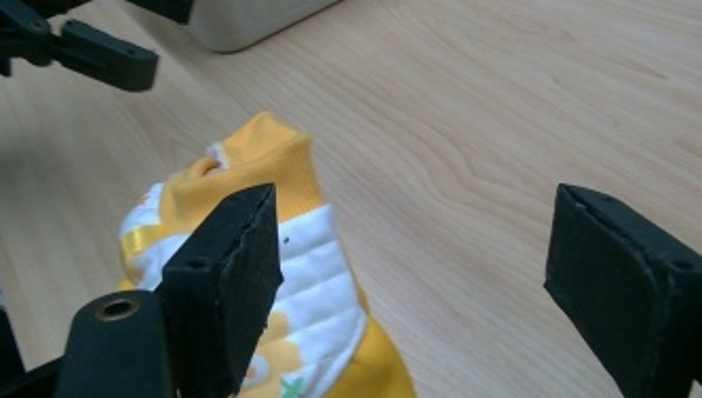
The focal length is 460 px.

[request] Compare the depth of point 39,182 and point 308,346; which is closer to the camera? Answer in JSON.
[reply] {"value": "point 308,346"}
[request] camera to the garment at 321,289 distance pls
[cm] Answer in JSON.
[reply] {"value_cm": 14.4}
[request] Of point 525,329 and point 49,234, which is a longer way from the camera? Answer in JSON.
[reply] {"value": "point 49,234"}
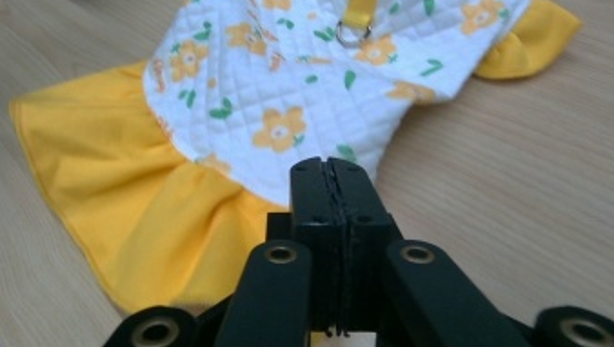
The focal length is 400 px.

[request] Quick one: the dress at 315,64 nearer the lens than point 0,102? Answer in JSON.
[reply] {"value": true}
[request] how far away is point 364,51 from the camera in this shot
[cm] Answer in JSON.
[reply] {"value_cm": 26.1}
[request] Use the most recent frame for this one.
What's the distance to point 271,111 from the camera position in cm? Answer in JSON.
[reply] {"value_cm": 21.8}
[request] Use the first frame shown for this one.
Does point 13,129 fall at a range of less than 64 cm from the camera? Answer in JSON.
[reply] {"value": true}
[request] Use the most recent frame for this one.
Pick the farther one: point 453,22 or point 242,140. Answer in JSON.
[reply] {"value": "point 453,22"}
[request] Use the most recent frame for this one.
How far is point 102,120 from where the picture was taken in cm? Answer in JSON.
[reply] {"value_cm": 22.4}
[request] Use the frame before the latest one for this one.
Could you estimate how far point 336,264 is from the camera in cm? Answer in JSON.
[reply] {"value_cm": 14.6}
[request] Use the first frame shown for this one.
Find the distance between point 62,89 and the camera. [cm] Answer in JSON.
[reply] {"value_cm": 39.4}
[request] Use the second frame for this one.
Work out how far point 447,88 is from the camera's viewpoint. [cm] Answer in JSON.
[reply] {"value_cm": 22.0}
